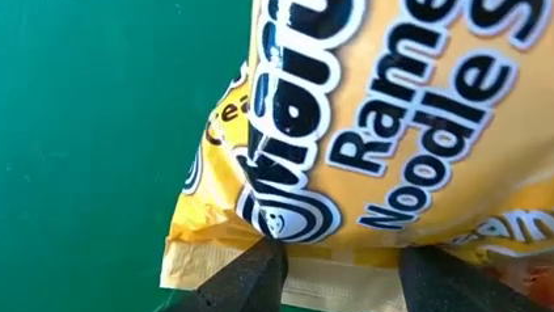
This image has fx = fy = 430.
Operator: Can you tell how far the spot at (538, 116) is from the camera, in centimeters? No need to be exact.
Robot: ~6 cm
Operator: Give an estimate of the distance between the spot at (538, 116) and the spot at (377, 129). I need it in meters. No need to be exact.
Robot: ~0.02 m
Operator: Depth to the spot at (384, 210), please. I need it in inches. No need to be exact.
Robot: ~3 in
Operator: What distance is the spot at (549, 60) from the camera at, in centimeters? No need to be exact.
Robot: ~6 cm
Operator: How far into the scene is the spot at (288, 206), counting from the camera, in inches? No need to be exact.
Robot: ~3 in
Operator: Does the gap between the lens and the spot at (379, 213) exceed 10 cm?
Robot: No
